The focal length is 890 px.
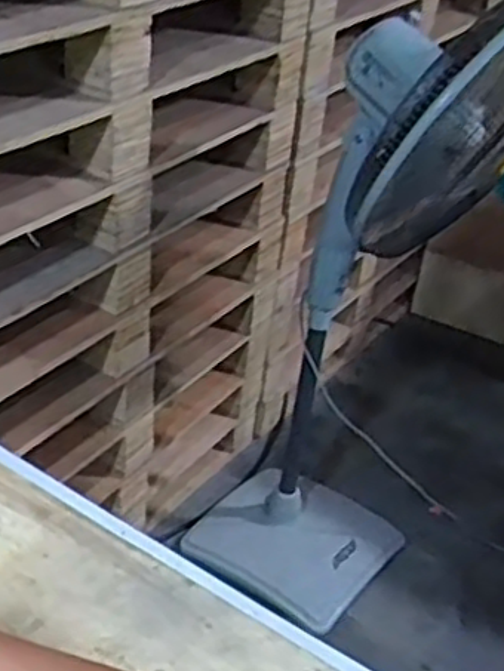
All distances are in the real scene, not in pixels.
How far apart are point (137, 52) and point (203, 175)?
34.1 cm

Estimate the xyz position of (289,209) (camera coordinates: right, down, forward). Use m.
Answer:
(0.073, -0.253, 1.912)

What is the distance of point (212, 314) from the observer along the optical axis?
1.837 metres

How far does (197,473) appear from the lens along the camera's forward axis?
209.1 cm

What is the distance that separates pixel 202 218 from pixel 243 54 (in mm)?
284

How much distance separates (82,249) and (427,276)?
1.554 meters

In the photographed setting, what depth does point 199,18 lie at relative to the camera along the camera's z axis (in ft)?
5.251

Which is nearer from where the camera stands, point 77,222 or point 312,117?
point 77,222

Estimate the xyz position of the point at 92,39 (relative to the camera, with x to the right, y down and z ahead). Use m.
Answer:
(-0.224, -0.406, 1.286)

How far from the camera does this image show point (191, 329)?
5.839 feet

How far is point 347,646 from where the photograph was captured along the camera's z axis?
69.46 inches

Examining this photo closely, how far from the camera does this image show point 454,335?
2847mm

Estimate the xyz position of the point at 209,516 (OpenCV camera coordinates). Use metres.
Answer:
(-0.090, 0.389, 1.895)

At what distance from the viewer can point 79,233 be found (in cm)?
141.2

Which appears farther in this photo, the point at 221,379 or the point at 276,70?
the point at 221,379

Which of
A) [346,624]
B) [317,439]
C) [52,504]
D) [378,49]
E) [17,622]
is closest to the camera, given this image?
[17,622]

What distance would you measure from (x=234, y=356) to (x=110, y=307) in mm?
560

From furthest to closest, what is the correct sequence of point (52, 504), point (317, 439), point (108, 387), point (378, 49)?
point (317, 439)
point (108, 387)
point (378, 49)
point (52, 504)

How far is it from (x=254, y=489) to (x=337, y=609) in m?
0.317

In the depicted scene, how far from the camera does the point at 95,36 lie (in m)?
1.284

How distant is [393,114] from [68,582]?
2.701ft

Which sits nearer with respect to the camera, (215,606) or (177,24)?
(215,606)

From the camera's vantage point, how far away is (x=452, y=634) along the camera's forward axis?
1.807 metres
